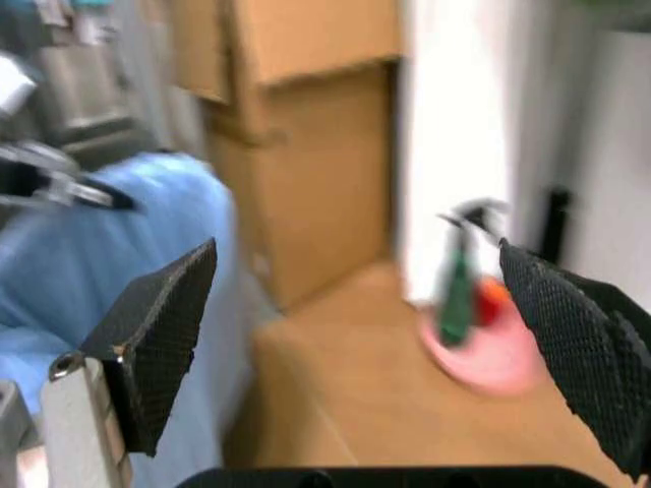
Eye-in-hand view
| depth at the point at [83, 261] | 33.3 cm. |
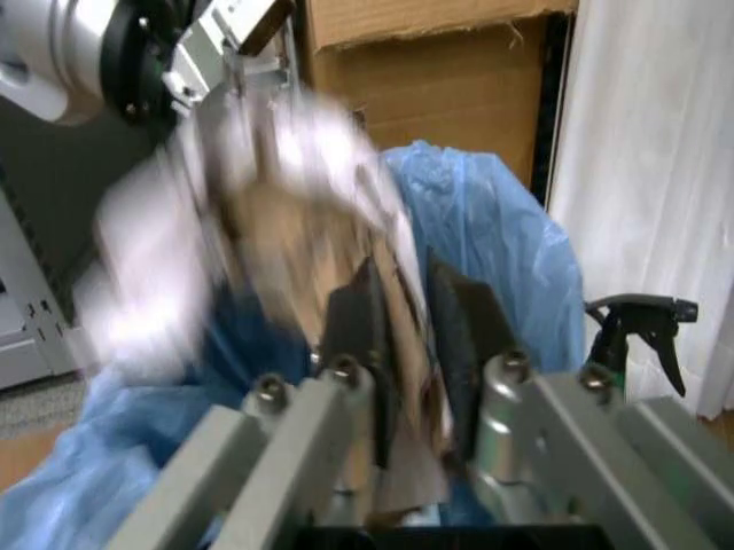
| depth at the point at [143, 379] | 16.7 cm. |
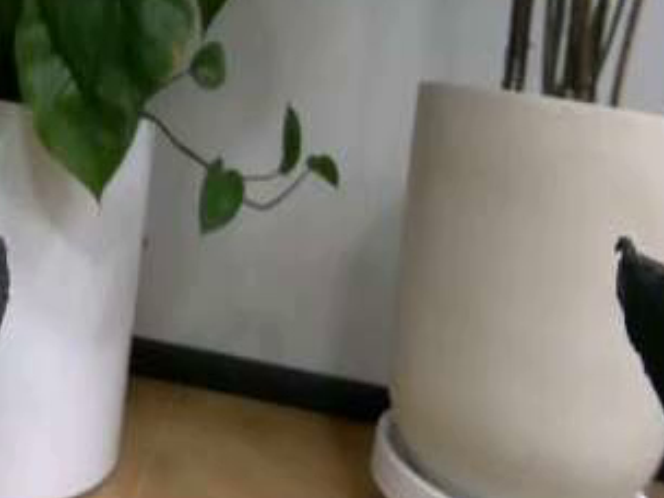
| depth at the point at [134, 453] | 111.4 cm. |
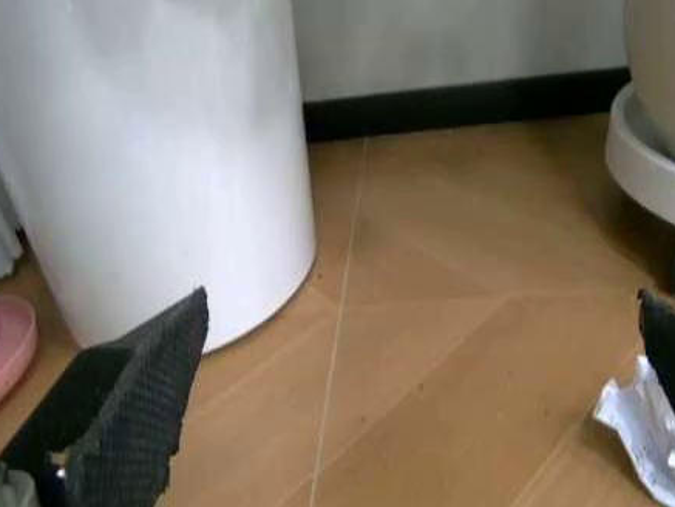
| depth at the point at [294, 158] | 60.3 cm. |
